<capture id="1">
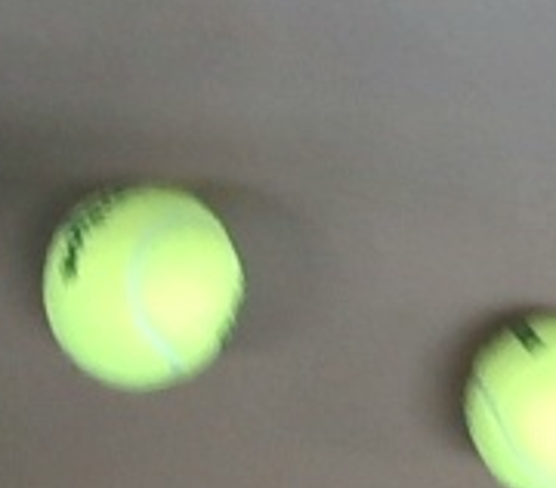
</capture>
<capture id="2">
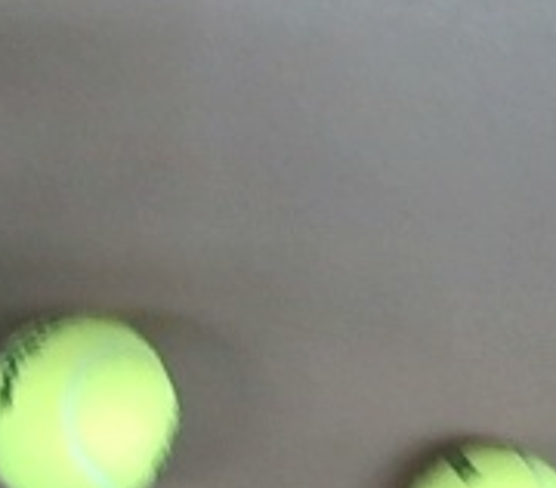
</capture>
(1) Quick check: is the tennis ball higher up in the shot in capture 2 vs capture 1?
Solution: no
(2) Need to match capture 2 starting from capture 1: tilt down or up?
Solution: up
